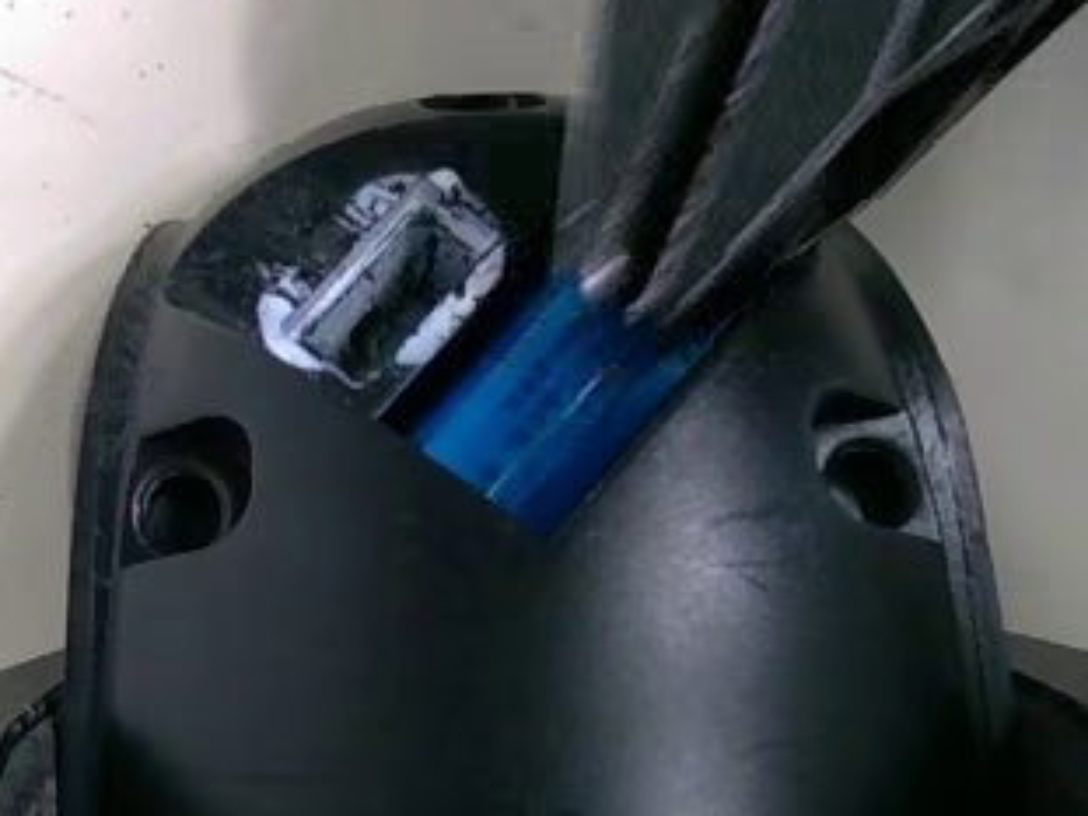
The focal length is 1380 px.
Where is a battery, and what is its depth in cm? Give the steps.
Location: (550, 390)
Opposite edges: (475, 491), (629, 323)
Span in pixels = √((629 − 475)² + (491 − 323)²) = 228 px
Real span ≈ 1.4 cm
Depth = focal length × real span ÷ span in pixels = 1380 × 1.4 ÷ 228 = 8.5 cm
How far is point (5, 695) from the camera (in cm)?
8.4
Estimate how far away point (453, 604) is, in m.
0.08
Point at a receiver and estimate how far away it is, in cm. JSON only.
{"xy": [386, 281], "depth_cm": 8.6}
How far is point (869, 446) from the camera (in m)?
0.08
